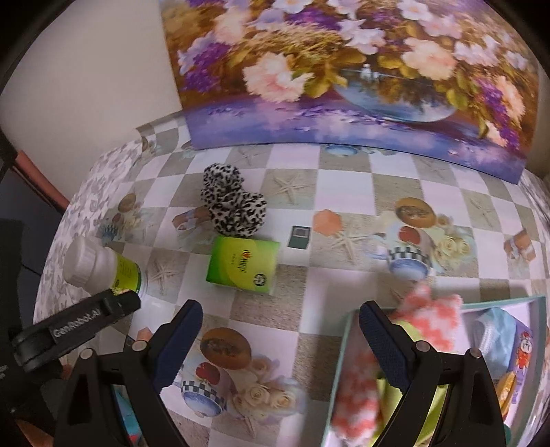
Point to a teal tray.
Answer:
(345, 330)

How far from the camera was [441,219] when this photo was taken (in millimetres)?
189

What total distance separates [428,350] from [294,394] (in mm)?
134

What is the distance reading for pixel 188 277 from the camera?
21.6 centimetres

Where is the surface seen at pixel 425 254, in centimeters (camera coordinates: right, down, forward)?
(15.0, 1.2, 17.9)

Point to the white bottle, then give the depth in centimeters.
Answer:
(103,272), 15.4 centimeters

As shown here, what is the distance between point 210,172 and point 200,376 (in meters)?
0.217

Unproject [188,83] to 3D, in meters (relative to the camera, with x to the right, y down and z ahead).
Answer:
(-0.133, -0.233, 0.224)

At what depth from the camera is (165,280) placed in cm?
22.0

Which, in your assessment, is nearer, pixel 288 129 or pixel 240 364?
pixel 240 364

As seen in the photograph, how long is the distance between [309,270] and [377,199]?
0.111 metres

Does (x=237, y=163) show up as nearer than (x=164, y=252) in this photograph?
No

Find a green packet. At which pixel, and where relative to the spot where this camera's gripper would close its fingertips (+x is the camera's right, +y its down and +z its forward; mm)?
[242, 265], offset (-33, -16, 55)

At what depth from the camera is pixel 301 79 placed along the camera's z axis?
0.204 metres

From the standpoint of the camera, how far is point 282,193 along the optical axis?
241 mm

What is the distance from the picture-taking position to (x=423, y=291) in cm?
12.9

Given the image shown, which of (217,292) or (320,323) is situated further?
(217,292)

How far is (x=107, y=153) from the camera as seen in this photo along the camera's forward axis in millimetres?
445

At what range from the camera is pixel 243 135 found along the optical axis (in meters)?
0.281

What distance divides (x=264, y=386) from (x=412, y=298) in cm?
14.4
